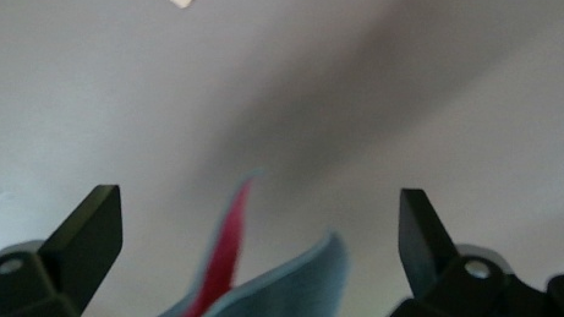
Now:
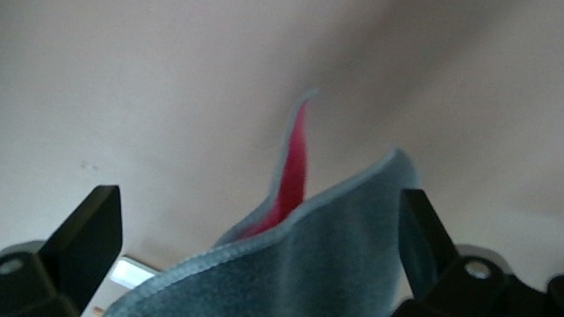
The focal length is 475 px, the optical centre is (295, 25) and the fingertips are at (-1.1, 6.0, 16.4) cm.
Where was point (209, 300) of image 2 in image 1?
out of view
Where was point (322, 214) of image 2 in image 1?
[245, 305]
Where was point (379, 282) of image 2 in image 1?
out of view
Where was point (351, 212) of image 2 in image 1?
[274, 302]
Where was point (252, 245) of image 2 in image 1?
out of view
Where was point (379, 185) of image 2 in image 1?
[307, 275]
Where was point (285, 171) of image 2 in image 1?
[216, 254]
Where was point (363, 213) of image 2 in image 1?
[286, 303]
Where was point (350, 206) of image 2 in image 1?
[274, 296]
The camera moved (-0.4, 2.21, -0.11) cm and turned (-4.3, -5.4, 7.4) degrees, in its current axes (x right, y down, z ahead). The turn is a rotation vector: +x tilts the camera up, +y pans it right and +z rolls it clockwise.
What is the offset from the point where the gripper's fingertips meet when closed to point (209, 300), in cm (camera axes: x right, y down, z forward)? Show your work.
Match in image 1: out of view, so can't triangulate
Depth ≈ 15.4 cm
Right of the camera = (x − centre x) × depth ÷ focal length = (209 − 295) × 15.4 ÷ 475 = -2.8 cm
Down from the camera = (y − centre y) × depth ÷ focal length = (300 − 25) × 15.4 ÷ 475 = 8.9 cm
Offset = (right, down, depth) − fingertips = (-2.8, 8.9, 15.4) − (-1.1, 6.0, 16.4) = (-1.7, 2.9, -1.0) cm
Is that point where the fingertips would close? no
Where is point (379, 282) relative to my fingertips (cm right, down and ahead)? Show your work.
Match in image 1: out of view, so can't triangulate
Depth ≈ 20.0 cm
Right of the camera = (x − centre x) × depth ÷ focal length = (379 − 295) × 20.0 ÷ 475 = 3.5 cm
Down from the camera = (y − centre y) × depth ÷ focal length = (282 − 25) × 20.0 ÷ 475 = 10.8 cm
Offset = (right, down, depth) − fingertips = (3.5, 10.8, 20.0) − (-1.1, 6.0, 16.4) = (4.6, 4.8, 3.6) cm
Is that point where the fingertips would close? no
